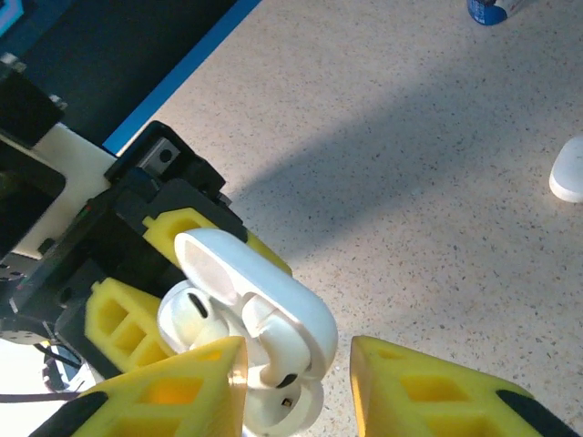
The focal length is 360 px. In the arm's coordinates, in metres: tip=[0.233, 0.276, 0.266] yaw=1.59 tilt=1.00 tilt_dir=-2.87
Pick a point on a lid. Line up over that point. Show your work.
Lid: pixel (273, 285)
Spot straight below the gripper: (298, 354)
Gap right in the image ≈ -0.003 m
Gap up in the image ≈ 0.016 m
Image right, in the arm's axes = (cos(yaw), sin(yaw)) = (cos(1.59), sin(1.59)) = (-0.019, 1.000)
Image up, in the arm's axes = (-sin(yaw), cos(yaw)) = (-1.000, -0.019)
Move = gap right × image right + gap up × image up = -0.003 × (-0.019, 1.000) + 0.016 × (-1.000, -0.019) = (-0.016, -0.003) m
New position = tip + move = (0.233, 0.276) + (-0.016, -0.003) = (0.217, 0.273) m
Distance to move = √((-0.016)² + (-0.003)²) = 0.016 m
Lined up before moving (within 0.02 m)? 0.016 < 0.02, so yes
